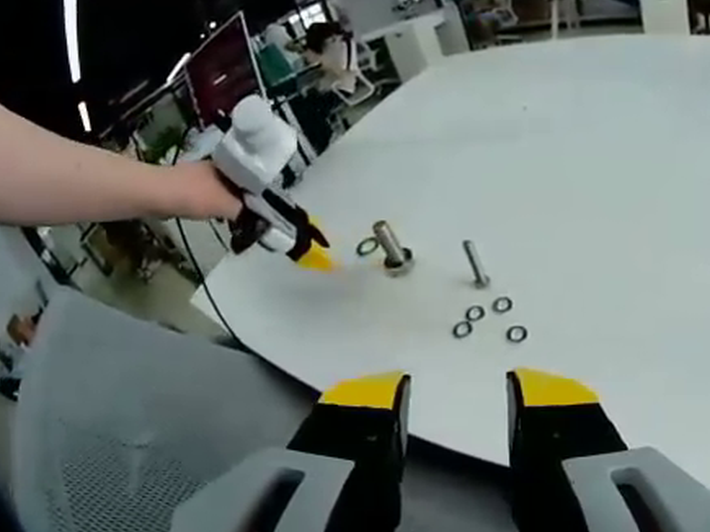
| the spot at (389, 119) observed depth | 81.8 cm |
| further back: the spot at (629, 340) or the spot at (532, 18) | The spot at (532, 18) |
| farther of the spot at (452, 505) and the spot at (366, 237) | The spot at (366, 237) |
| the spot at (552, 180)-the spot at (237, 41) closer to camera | The spot at (552, 180) |
